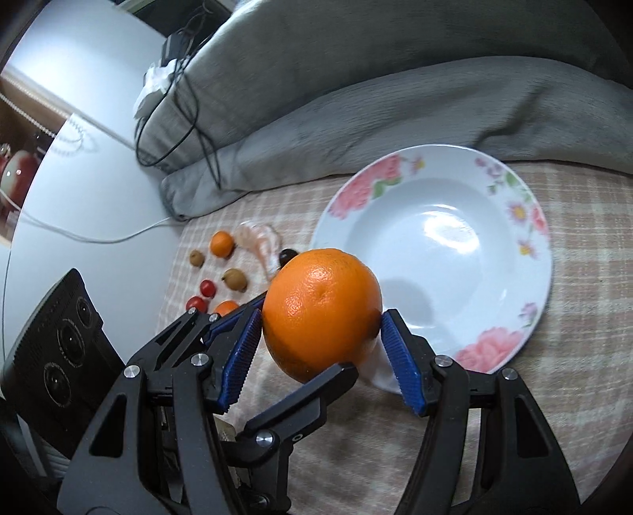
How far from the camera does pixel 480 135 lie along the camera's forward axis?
14.8 cm

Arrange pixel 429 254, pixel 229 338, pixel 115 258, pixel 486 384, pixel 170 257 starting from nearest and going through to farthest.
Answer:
pixel 486 384
pixel 229 338
pixel 429 254
pixel 115 258
pixel 170 257

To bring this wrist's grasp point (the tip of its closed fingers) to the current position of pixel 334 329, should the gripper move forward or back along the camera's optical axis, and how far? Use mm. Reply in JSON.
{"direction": "back", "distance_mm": 29}

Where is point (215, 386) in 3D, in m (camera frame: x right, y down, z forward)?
(-0.032, 0.043, 0.063)

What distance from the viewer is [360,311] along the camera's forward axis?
106 mm

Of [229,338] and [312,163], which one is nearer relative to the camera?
[229,338]

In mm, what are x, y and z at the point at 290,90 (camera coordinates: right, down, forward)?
(-29, -171, 220)

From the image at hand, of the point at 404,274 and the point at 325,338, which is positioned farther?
the point at 404,274

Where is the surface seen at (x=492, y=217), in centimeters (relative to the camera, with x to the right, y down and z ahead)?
(12.3, -2.3, 13.8)

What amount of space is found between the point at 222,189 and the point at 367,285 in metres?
0.328

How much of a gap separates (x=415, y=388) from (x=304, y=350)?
51mm

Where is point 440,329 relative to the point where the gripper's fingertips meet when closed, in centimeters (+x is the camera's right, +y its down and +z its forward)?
(8.1, 1.6, 1.4)

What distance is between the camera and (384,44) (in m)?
0.144

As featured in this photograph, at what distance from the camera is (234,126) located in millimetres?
293

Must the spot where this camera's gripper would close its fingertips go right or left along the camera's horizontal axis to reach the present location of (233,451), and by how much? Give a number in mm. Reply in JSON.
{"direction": "left", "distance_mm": 33}

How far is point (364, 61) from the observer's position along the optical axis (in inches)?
6.58

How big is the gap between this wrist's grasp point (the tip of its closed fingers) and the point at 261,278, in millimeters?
163

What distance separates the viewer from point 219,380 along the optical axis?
0.066 metres

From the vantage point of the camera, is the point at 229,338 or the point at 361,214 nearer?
the point at 229,338

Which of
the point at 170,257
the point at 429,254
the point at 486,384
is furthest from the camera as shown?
the point at 170,257

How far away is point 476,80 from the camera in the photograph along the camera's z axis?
0.123m

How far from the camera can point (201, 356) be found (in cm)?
7.4

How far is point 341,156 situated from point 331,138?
0.022 meters

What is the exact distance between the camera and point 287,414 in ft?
0.259

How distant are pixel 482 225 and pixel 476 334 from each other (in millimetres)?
77

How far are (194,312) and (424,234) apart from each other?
0.180 m

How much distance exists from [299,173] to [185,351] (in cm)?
22.4
